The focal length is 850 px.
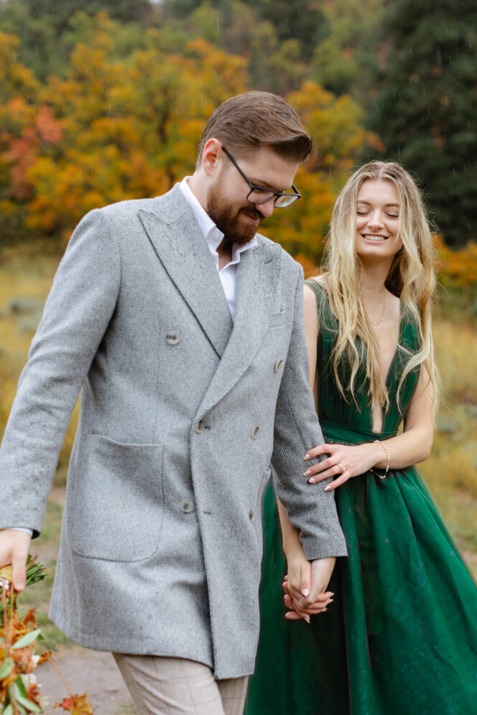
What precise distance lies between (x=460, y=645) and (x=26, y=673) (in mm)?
1741

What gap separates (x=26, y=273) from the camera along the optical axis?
25.2 metres

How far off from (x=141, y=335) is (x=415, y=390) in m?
1.48

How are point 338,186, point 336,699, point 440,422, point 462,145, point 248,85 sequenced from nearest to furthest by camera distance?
point 336,699, point 440,422, point 338,186, point 462,145, point 248,85

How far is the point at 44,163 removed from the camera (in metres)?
23.3

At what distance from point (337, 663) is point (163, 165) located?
63.0 ft

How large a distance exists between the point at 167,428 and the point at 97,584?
40 cm

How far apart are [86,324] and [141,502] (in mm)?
444

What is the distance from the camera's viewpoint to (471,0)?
23.8 m

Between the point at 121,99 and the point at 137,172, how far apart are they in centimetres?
242

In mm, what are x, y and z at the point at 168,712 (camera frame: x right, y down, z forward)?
(-161, 818, 1961)

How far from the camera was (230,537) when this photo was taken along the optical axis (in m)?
2.18

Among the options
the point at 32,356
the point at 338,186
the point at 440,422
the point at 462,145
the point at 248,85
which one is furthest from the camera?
the point at 248,85

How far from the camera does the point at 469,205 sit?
912 inches

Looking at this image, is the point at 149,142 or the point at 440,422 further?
the point at 149,142

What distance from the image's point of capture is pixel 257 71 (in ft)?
104

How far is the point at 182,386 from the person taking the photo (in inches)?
82.1

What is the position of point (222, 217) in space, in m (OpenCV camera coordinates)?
(-0.04, -0.36, 2.17)

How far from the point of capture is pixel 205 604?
2.10m

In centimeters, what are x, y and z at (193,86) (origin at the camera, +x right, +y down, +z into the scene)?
(-113, -685, 2151)

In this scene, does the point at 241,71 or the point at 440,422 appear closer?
the point at 440,422

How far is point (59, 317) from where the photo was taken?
1980 millimetres

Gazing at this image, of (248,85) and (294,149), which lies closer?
(294,149)
